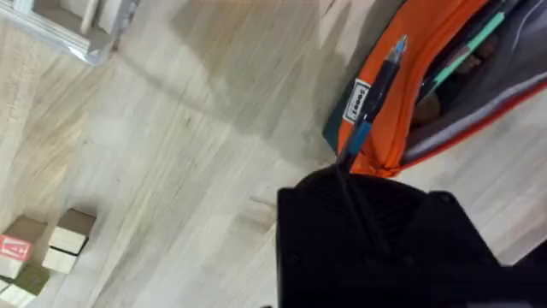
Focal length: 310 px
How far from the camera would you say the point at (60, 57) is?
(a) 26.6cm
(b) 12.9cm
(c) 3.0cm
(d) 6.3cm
(a) 26.6cm
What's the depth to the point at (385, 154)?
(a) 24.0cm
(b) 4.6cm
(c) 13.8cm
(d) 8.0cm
(a) 24.0cm
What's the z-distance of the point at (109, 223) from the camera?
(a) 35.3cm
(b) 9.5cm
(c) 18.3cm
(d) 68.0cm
(a) 35.3cm
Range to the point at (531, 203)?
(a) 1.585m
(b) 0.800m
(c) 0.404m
(c) 0.404m
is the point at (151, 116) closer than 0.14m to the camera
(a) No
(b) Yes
(a) No
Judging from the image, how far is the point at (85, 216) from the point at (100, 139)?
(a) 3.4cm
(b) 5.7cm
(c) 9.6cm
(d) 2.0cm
(c) 9.6cm
